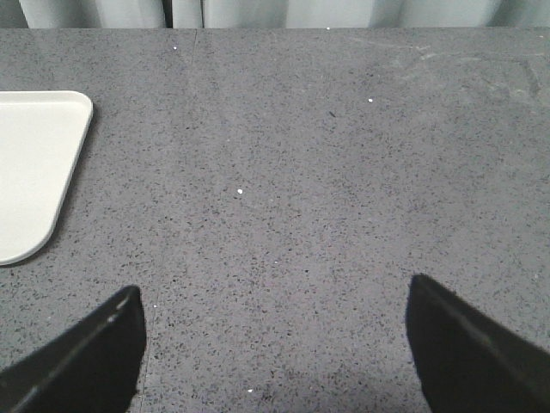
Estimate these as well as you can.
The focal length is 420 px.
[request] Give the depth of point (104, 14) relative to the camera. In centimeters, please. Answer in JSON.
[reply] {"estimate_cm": 58.8}
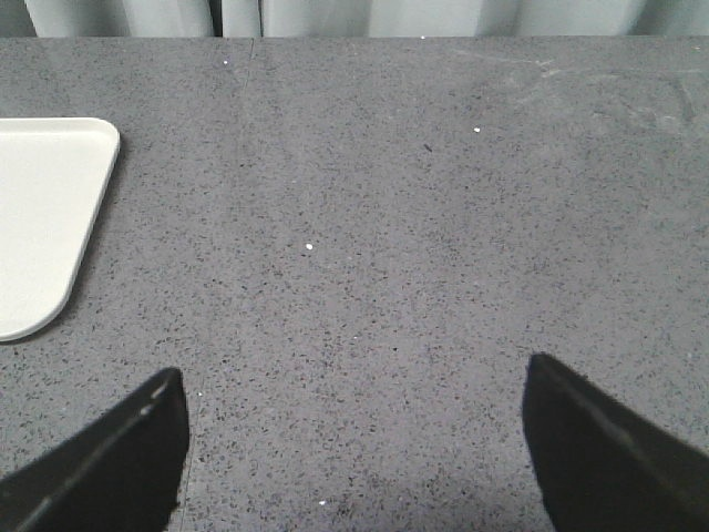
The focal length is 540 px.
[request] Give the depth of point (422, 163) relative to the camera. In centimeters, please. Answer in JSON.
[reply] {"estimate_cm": 46.2}
